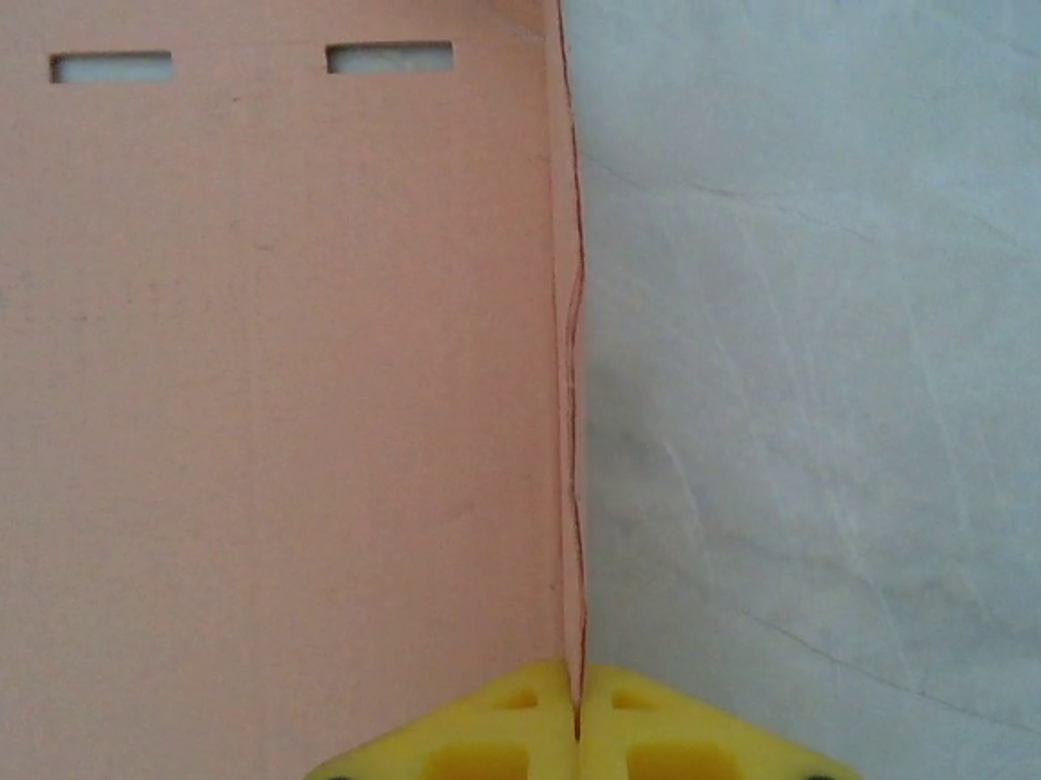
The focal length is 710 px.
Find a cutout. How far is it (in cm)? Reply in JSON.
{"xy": [367, 58], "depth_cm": 11.6}
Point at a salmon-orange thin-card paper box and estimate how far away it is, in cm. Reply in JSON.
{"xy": [291, 251], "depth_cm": 11.6}
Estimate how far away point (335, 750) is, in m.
0.12
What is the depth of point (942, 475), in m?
0.12
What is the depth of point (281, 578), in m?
0.12
